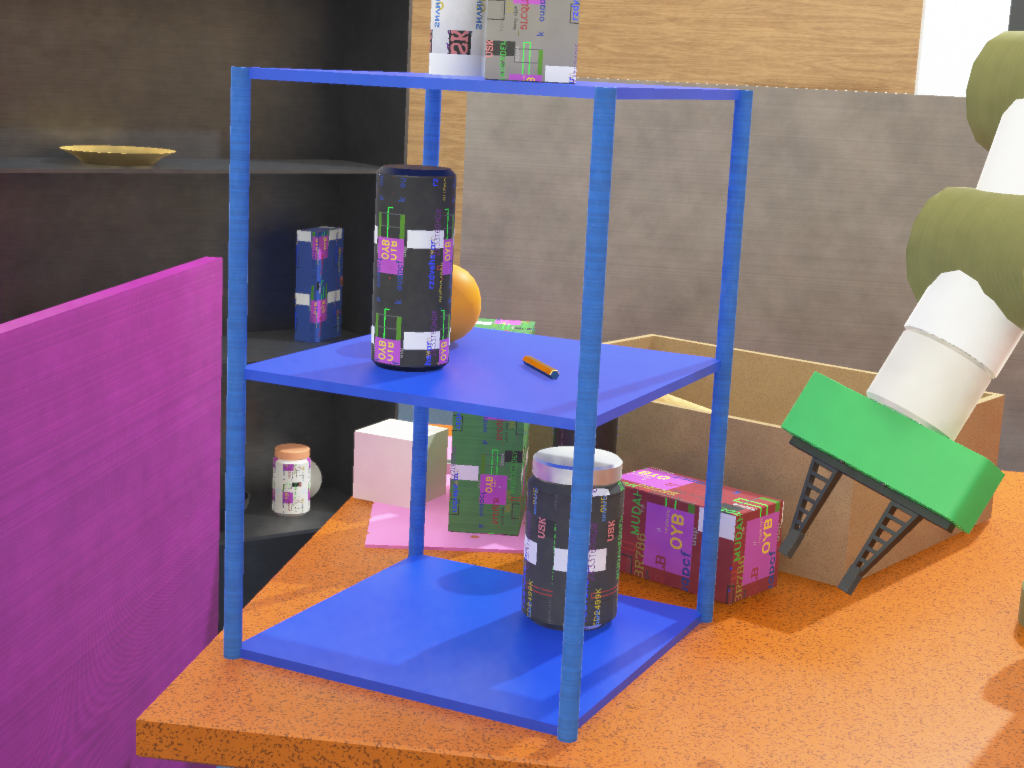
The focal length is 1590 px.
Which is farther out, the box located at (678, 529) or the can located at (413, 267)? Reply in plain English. Ranking the box located at (678, 529) and the can located at (413, 267) by depth, the farther comes out as the box.
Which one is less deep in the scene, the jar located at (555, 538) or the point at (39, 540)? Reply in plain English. Of the jar located at (555, 538) and the point at (39, 540), the lower depth value goes to the jar located at (555, 538).
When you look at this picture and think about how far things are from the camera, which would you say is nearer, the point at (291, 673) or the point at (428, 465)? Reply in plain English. Comparing the point at (291, 673) and the point at (428, 465), the smaller distance from the camera belongs to the point at (291, 673).
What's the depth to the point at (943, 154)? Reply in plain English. Along the camera's viewing axis, the point at (943, 154) is 1.91 meters out.
